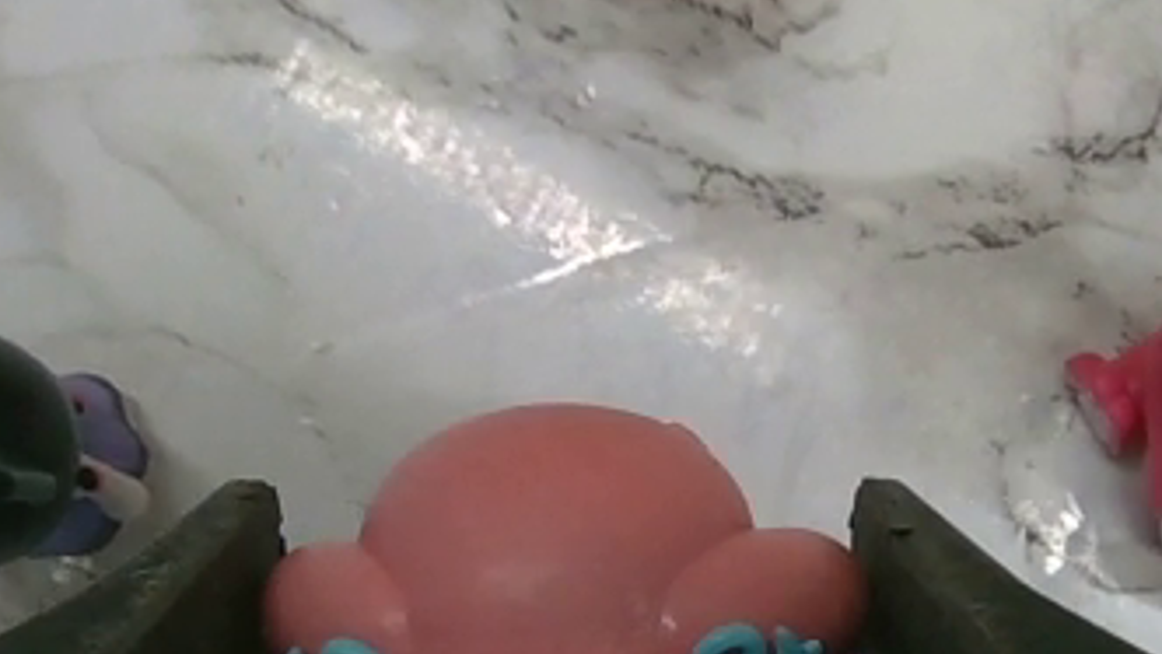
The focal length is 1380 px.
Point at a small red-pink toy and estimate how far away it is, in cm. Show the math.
Location: (558, 620)
Endpoints: (267, 626), (861, 596)
Size in pixels = sqrt((861 - 267)^2 + (626 - 596)^2) = 595 px
True size ≈ 5.8 cm
Distance = focal length * true size / size in pixels = 1380 * 5.8 / 595 = 13.5 cm
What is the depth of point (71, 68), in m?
0.222
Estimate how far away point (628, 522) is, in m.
0.132
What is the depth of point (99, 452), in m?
0.196
